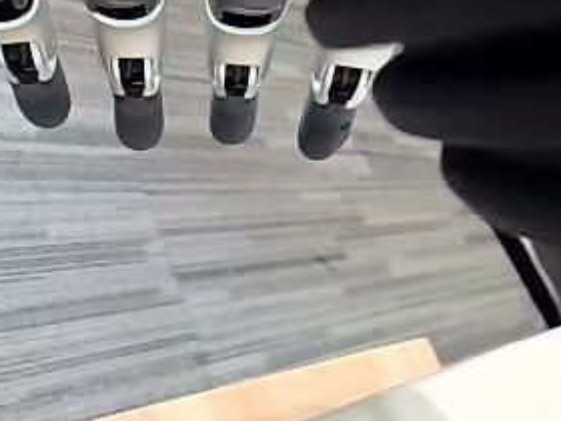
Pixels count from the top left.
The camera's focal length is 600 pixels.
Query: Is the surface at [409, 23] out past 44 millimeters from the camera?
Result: Yes
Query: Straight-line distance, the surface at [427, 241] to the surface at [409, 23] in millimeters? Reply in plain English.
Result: Best guess: 1057 millimeters.
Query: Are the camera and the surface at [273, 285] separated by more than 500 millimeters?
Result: Yes
